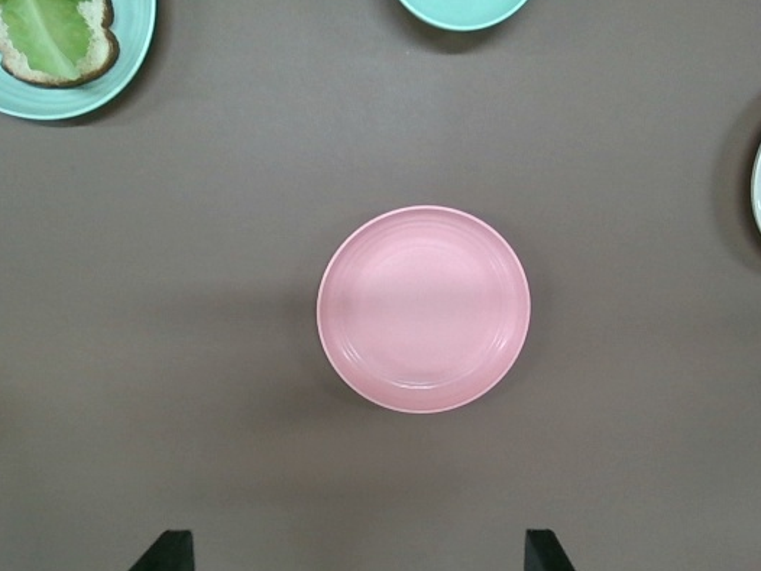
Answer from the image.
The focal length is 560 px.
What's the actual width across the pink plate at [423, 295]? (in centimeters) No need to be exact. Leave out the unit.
20
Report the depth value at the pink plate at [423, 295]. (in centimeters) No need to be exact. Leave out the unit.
54
